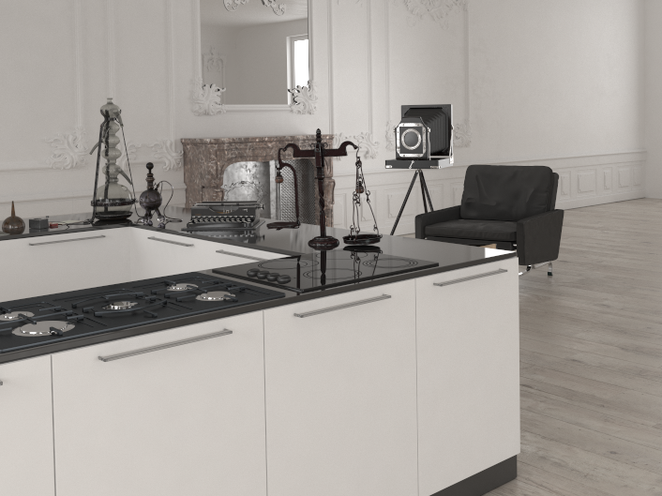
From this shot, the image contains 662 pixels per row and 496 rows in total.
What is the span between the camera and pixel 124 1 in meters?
7.27

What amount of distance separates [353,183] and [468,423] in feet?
20.8

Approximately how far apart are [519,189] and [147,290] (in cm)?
509

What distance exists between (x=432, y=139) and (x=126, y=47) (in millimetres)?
2901

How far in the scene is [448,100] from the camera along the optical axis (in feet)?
33.5

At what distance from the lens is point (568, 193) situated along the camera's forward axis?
12133mm

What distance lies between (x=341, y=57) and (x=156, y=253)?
536 cm

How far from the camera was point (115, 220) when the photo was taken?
175 inches

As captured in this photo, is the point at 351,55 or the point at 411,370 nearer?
the point at 411,370

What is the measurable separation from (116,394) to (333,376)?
0.72 m

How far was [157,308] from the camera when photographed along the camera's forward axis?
7.80 ft

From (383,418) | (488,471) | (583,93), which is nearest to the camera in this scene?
(383,418)

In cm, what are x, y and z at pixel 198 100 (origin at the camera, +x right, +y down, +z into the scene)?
(-127, -140, 785)

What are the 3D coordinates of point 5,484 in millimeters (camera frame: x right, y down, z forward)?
(-742, 533, 1994)

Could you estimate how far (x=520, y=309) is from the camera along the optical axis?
6060mm

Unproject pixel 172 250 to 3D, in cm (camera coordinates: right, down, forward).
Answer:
(-76, 1, 405)

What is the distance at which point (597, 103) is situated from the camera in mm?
12448

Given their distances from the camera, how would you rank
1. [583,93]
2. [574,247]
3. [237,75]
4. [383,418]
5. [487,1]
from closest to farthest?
[383,418] < [237,75] < [574,247] < [487,1] < [583,93]

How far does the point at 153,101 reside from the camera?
24.9 feet

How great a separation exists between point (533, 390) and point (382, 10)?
608cm

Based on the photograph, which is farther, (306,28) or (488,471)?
(306,28)

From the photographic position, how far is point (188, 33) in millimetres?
7726

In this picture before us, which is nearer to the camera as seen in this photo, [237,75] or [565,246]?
[237,75]
